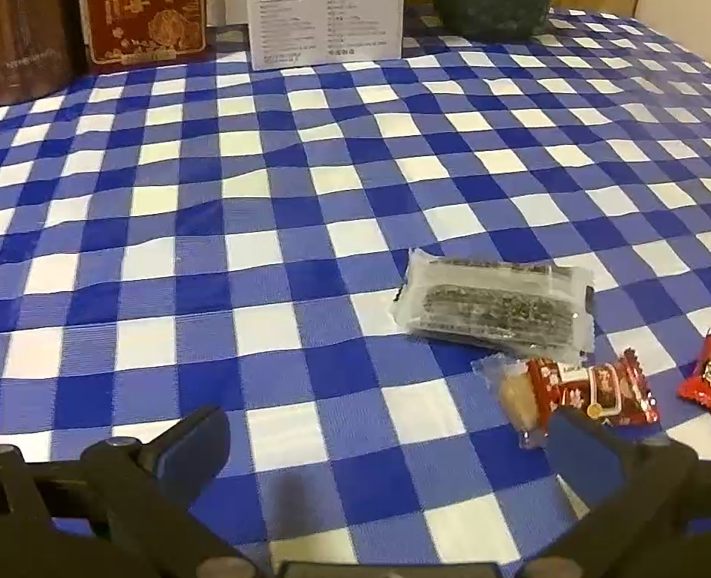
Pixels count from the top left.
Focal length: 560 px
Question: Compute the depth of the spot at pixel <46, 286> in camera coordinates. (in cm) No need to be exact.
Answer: 26 centimeters.

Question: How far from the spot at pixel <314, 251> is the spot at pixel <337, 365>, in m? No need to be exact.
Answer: 0.07 meters.

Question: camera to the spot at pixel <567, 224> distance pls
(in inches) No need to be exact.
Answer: 12 inches.

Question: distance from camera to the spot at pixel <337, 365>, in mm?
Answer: 234 millimeters.

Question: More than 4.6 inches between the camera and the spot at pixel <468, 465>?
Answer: Yep.

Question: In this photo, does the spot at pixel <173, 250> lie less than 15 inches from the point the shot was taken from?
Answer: Yep.

